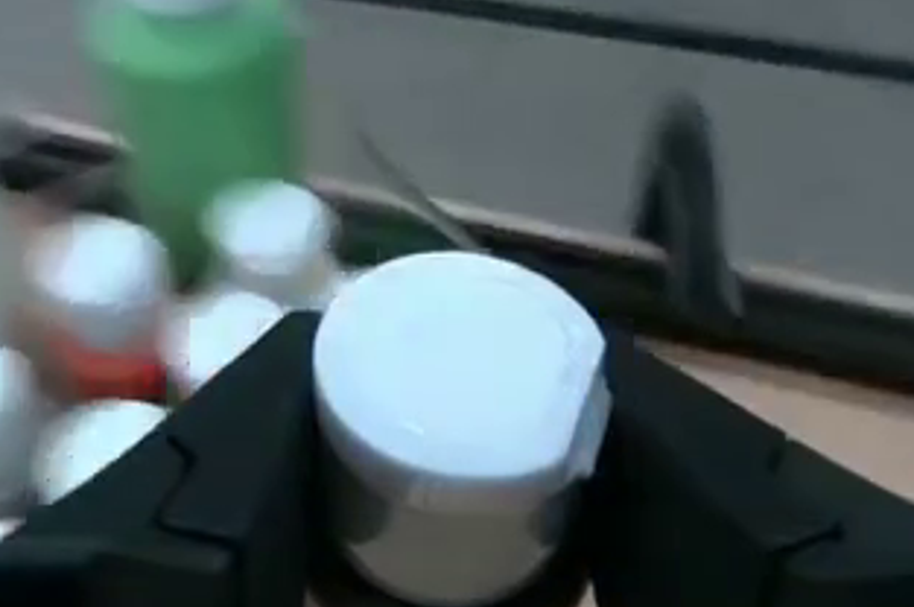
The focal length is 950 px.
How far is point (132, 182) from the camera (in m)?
0.255
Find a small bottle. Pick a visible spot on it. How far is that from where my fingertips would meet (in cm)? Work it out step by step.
Where the fingertips would meet: at (447, 357), depth ~ 10.9 cm
Small bottle: at (97, 267), depth ~ 22.5 cm
Forward = object depth - fingertip depth = 22.5 - 10.9 = 11.6 cm
Right of the fingertips ~ -7.2 cm
Down from the fingertips ~ -0.2 cm
Distance = sqrt(forward**2 + right**2 + down**2) = sqrt(11.6**2 + (-7.2)**2 + (-0.2)**2) = 13.7 cm
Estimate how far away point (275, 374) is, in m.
0.087
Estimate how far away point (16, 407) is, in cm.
20.3
